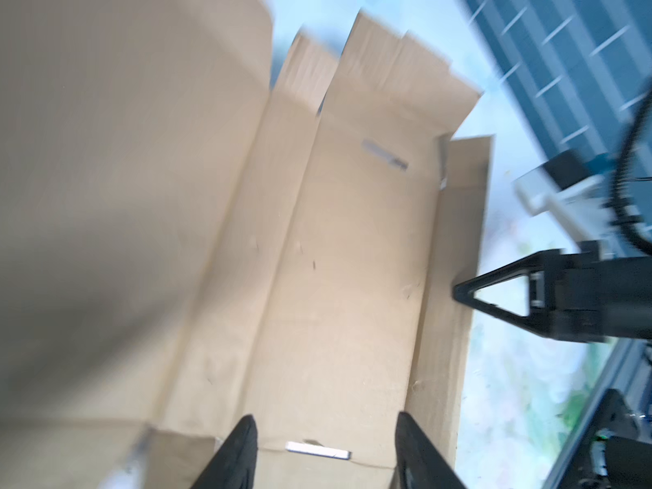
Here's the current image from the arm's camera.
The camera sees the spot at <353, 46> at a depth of 32 cm.
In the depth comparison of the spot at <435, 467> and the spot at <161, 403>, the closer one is the spot at <435, 467>.
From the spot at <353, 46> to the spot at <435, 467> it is 36 cm.
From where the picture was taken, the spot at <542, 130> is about 55 cm away.
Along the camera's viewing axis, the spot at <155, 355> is 20 cm out.
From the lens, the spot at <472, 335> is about 32 cm away.
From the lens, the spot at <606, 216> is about 23 cm away.
